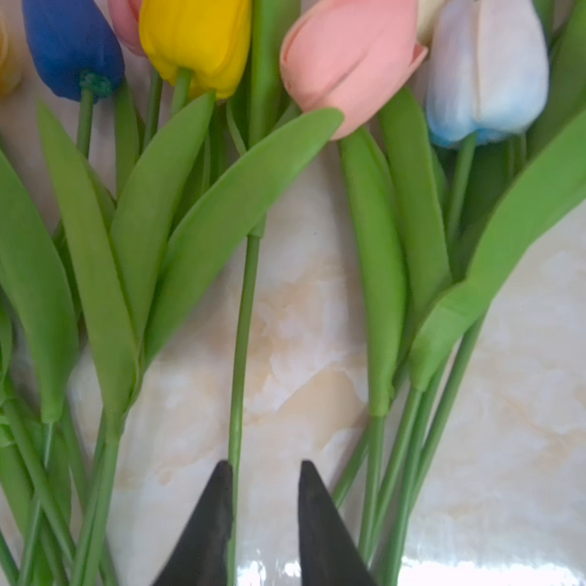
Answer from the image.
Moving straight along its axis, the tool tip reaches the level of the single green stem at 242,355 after 0.051 m.
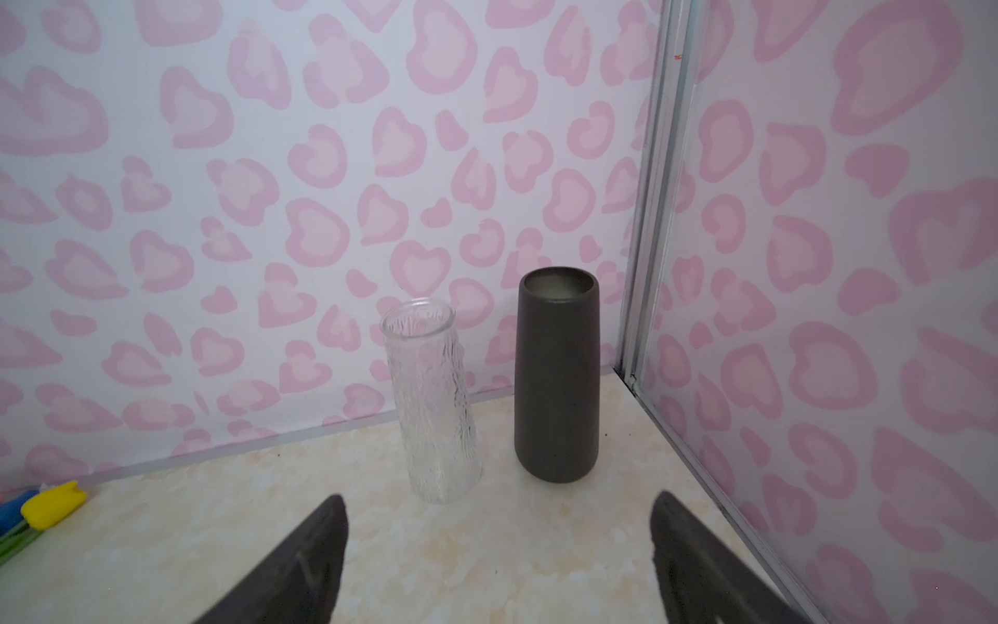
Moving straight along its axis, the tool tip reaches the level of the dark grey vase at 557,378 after 0.201 m.
